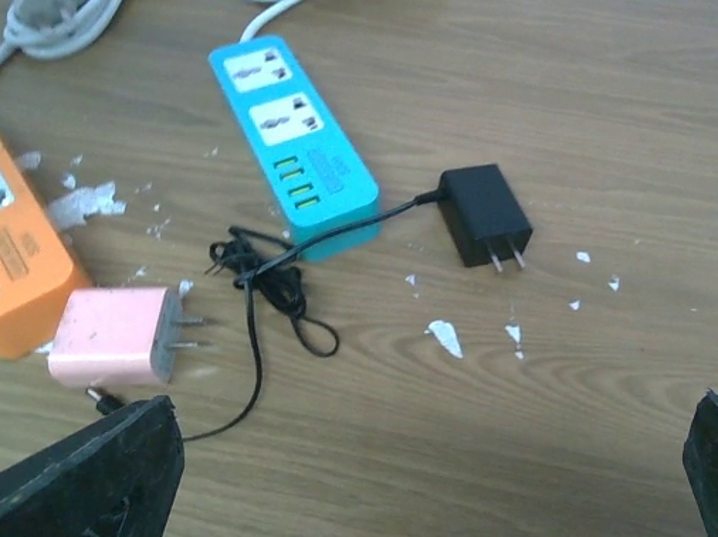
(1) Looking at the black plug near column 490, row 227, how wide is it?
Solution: Looks like 38 mm.
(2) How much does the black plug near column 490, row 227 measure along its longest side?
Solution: I'd say 54 mm.
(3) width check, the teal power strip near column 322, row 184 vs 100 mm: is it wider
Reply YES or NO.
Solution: NO
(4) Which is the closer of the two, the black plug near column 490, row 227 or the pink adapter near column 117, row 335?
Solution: It looks like the pink adapter is nearer.
